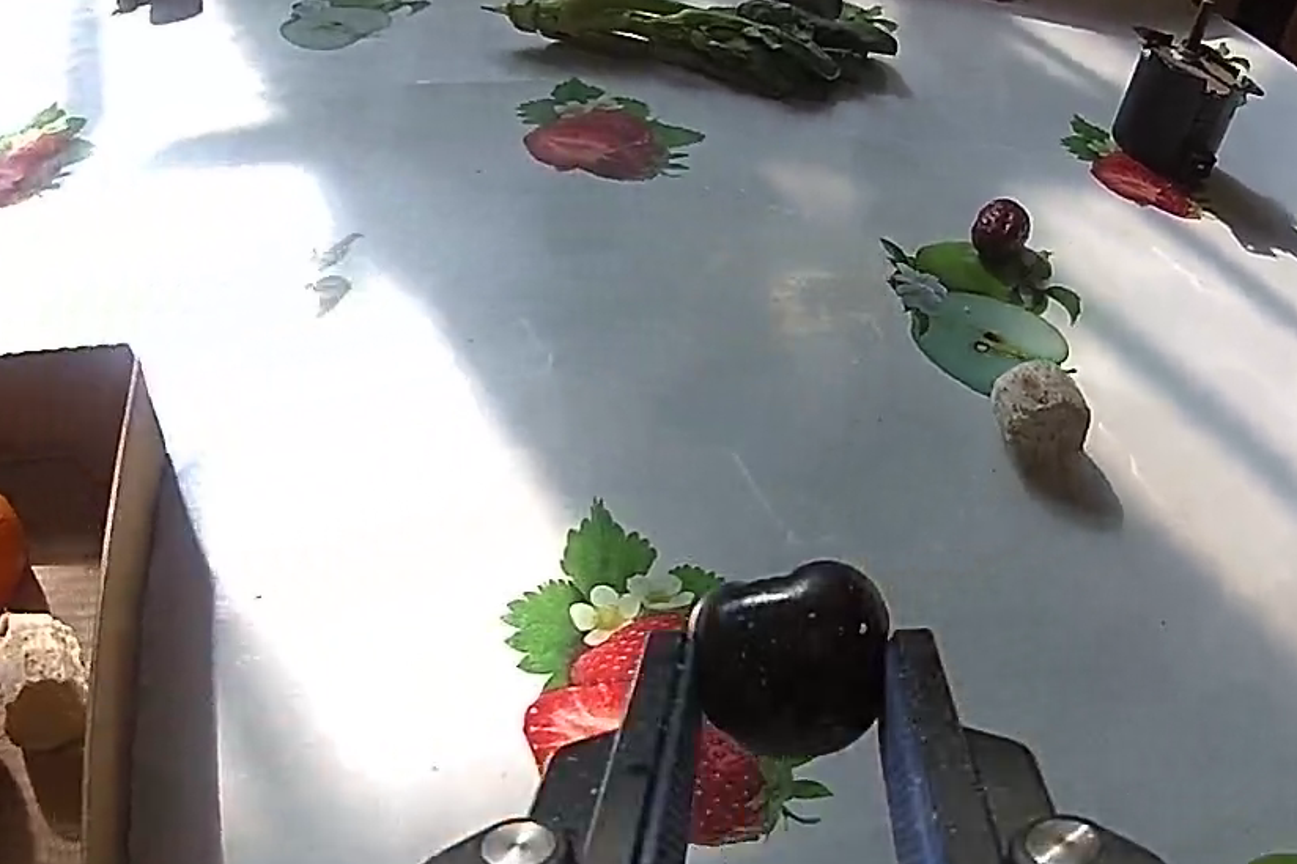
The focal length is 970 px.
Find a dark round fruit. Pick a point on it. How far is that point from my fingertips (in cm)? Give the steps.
Where the fingertips would meet: pixel (788, 658), depth ≈ 13.1 cm
Dark round fruit: pixel (781, 655), depth ≈ 11.6 cm
Forward = object depth − fingertip depth = 11.6 − 13.1 = -1.5 cm
Right of the fingertips ≈ -0.1 cm
Down from the fingertips ≈ -0.4 cm
Distance = √(forward² + right² + down²) = √((-1.5)² + (-0.1)² + (-0.4)²) = 1.6 cm
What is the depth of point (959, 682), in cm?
23.4
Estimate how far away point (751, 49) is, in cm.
43.6
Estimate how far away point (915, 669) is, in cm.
11.3
